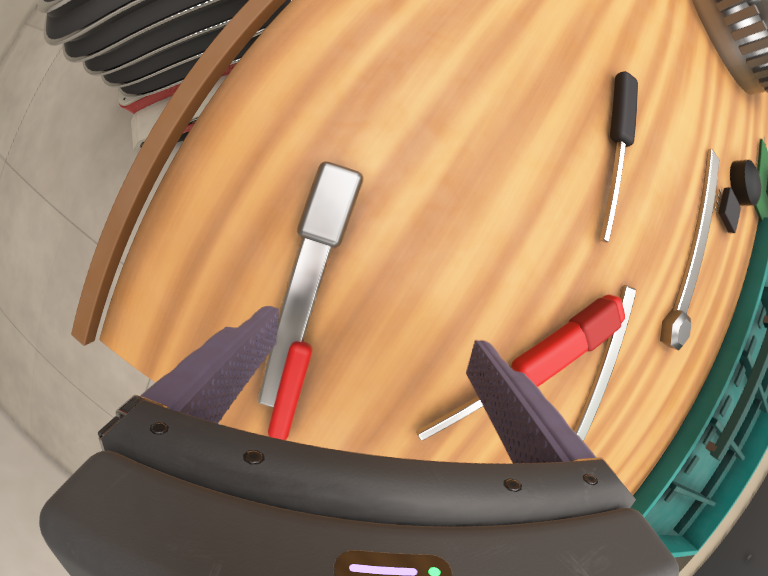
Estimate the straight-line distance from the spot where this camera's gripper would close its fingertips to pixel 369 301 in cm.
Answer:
6.3

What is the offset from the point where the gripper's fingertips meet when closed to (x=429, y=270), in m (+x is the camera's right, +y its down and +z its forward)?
(0.041, -0.047, 0.061)

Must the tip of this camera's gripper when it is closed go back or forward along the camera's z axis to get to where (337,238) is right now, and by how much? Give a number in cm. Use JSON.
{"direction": "forward", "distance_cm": 3.5}

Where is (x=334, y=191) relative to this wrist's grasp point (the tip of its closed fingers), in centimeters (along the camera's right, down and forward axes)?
(-3.0, -10.2, 2.9)

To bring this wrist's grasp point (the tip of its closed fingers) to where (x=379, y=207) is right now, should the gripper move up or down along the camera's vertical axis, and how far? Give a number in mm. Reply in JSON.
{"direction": "up", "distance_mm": 95}

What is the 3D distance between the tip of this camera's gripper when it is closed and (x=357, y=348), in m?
0.066

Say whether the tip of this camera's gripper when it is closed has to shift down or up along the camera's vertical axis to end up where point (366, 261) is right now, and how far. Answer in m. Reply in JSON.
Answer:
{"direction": "up", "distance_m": 0.054}

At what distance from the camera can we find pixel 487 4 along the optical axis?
236mm

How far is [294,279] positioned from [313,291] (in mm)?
17

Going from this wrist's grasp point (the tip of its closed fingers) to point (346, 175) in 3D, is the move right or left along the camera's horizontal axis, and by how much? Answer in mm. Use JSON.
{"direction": "left", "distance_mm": 21}

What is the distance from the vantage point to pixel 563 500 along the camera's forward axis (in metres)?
0.060

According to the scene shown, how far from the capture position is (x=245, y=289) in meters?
0.251

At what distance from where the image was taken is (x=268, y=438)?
0.070 m

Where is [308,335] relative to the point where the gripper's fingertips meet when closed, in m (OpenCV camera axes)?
(-0.054, 0.004, 0.056)

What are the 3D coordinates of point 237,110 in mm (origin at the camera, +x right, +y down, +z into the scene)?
(-117, -141, 229)

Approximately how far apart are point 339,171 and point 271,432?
0.211 metres

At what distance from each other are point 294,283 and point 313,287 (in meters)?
0.014

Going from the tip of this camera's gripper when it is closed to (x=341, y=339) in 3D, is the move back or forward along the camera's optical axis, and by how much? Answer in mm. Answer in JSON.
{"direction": "forward", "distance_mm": 60}

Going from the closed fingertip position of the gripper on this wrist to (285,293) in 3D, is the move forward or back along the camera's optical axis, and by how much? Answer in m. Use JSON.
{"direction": "forward", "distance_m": 0.041}

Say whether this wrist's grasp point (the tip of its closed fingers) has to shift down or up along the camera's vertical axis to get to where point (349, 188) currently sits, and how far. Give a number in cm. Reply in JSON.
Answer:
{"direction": "up", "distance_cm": 10.5}
